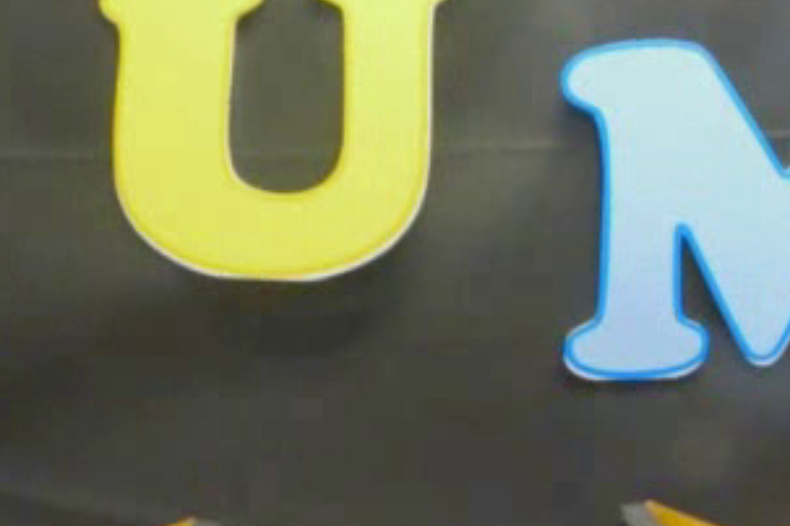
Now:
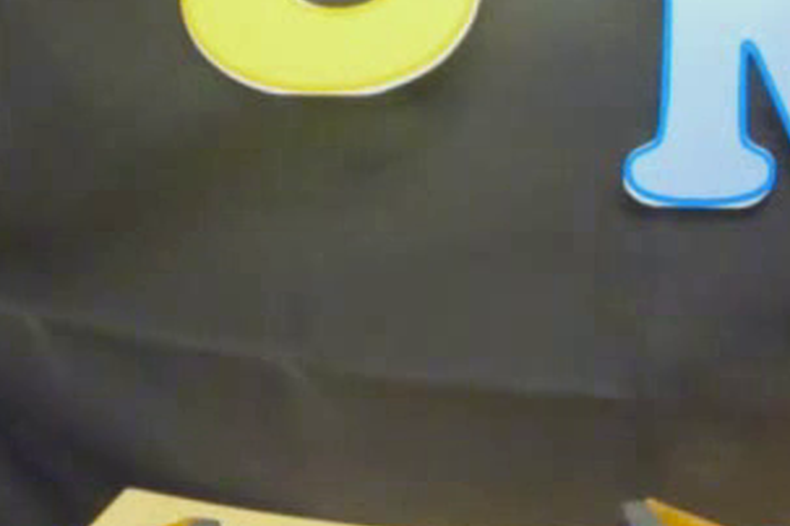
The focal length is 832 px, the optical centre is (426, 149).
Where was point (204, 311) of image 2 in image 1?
[138, 484]
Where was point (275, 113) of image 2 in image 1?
[212, 292]
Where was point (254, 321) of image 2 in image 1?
[191, 495]
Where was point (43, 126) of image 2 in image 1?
out of view
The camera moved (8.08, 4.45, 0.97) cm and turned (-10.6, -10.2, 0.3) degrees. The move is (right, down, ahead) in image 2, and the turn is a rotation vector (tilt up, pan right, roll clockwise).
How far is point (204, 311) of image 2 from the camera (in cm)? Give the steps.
In image 1: (138, 484)
Lens distortion: too large to triangulate
Depth ≈ 80.1 cm
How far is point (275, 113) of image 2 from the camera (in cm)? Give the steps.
In image 1: (212, 292)
Lens distortion: too large to triangulate
Depth ≈ 76.2 cm
